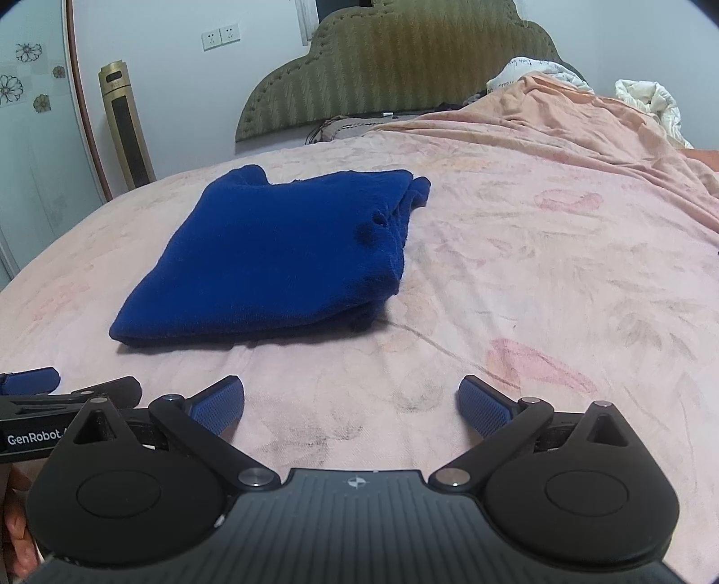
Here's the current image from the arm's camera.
deeper object, the surface at column 579, row 320 vs the surface at column 235, row 86: The surface at column 235, row 86
lens-to-surface at column 255, row 213 distance: 25.6 cm
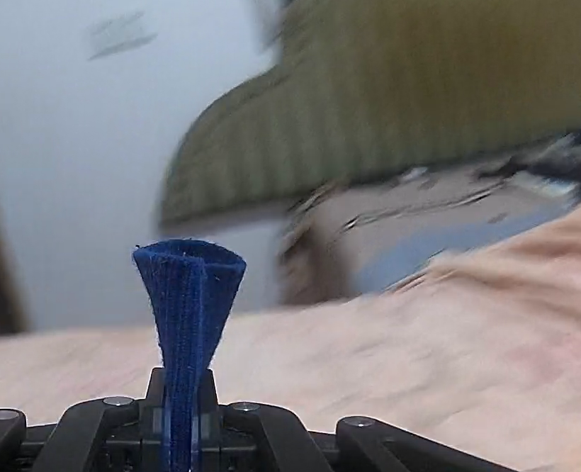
deeper object, the surface at column 431, row 249 vs the surface at column 134, row 418: The surface at column 431, row 249
lens-to-surface at column 54, row 412 distance: 50.4 cm
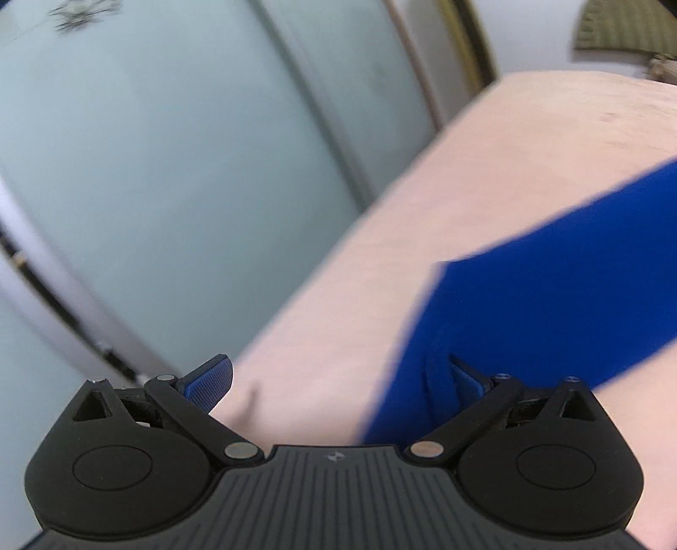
deeper object, the surface at column 543, row 414 vs the surface at column 315, row 44: The surface at column 315, row 44
lens-to-surface at column 352, row 46 distance: 79.7 cm
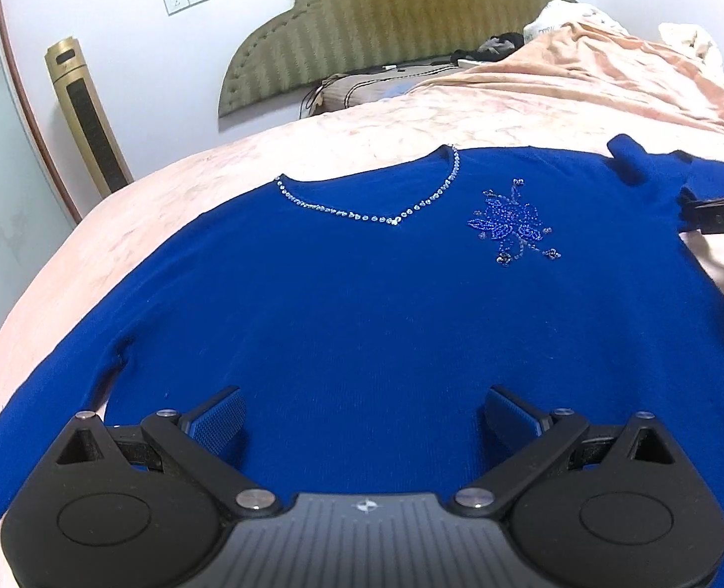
deeper object, the surface at column 626, row 411 vs the surface at column 345, row 89: The surface at column 345, row 89
lens-to-surface at column 58, row 331 distance: 29.6 cm
